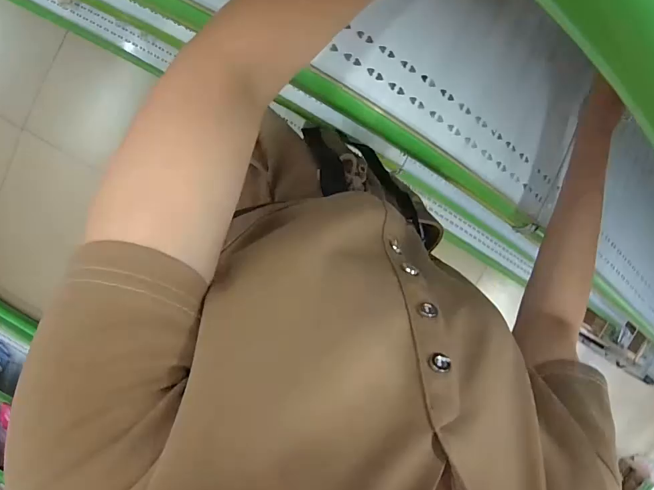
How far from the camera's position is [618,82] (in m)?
0.069

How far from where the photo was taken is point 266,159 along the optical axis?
1.302ft

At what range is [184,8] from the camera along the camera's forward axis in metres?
0.291

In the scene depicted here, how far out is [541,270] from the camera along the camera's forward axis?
1.290 ft

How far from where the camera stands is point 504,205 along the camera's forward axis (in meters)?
0.429

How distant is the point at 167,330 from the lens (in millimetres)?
149

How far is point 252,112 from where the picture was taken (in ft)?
0.745

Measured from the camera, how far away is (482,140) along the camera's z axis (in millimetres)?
398

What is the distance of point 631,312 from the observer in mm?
587
